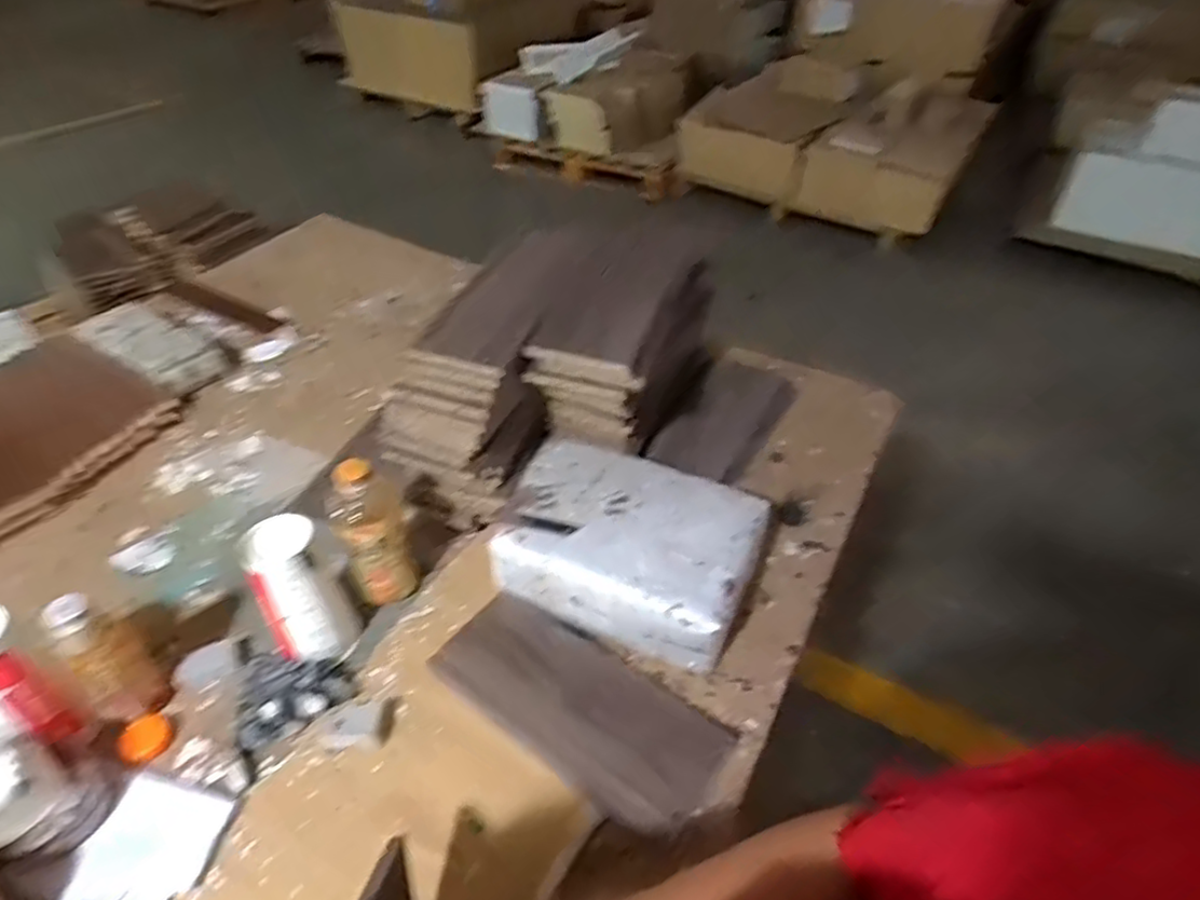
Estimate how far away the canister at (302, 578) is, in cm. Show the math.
Endpoints: (274, 514), (342, 660)
Physical size ≈ 16.4 cm
Size in pixels = sqrt((342 - 274)^2 + (660 - 514)^2) = 161 px
Focal length ≈ 700 px
Distance from the camera = focal length * physical size / size in pixels = 700 * 16.4 / 161 = 71.3 cm
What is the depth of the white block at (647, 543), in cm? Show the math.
Endpoints: (507, 503), (747, 590)
Physical size ≈ 29.1 cm
Size in pixels = sqrt((747 - 507)^2 + (590 - 503)^2) = 255 px
Distance from the camera = focal length * physical size / size in pixels = 700 * 29.1 / 255 = 79.9 cm
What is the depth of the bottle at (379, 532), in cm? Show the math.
Endpoints: (342, 461), (405, 599)
Physical size ≈ 16.6 cm
Size in pixels = sqrt((405 - 342)^2 + (599 - 461)^2) = 152 px
Distance from the camera = focal length * physical size / size in pixels = 700 * 16.6 / 152 = 76.4 cm
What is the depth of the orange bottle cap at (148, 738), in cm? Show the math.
Endpoints: (117, 739), (173, 739)
Physical size ≈ 5.5 cm
Size in pixels = 173 - 117 = 56 px
Distance from the camera = focal length * physical size / size in pixels = 700 * 5.5 / 56 = 68.8 cm
